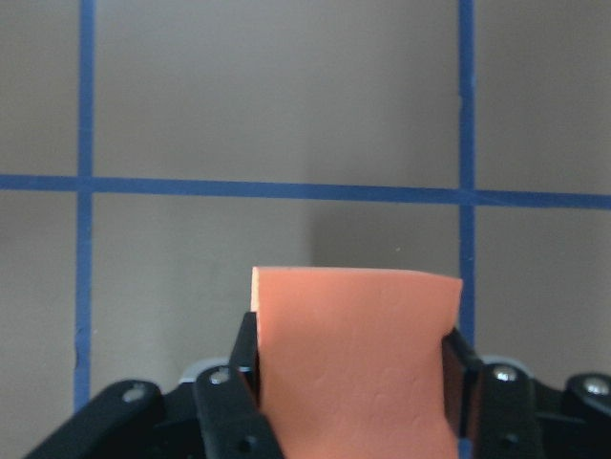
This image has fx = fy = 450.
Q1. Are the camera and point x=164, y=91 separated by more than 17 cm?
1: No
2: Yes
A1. 2

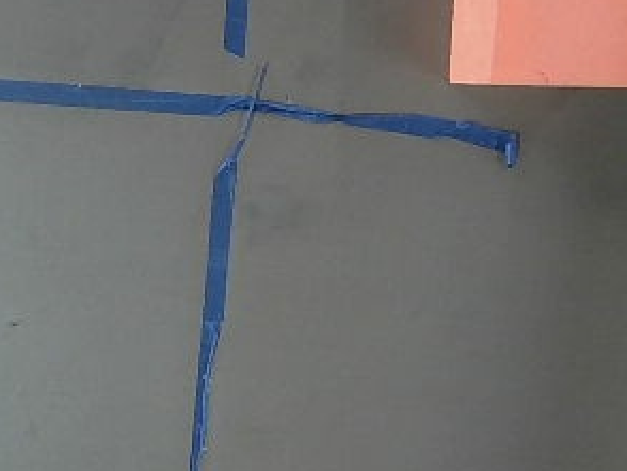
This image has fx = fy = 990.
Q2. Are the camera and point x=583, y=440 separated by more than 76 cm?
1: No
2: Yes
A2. 1

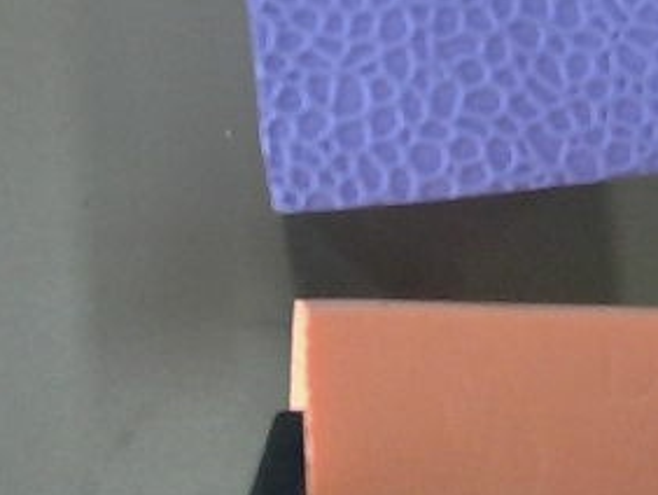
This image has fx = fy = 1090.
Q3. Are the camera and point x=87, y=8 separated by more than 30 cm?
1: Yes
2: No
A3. 2

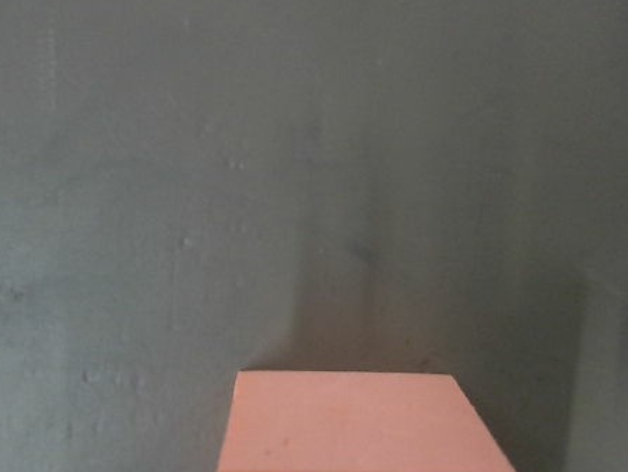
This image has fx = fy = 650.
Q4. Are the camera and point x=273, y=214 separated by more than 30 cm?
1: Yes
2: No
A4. 2

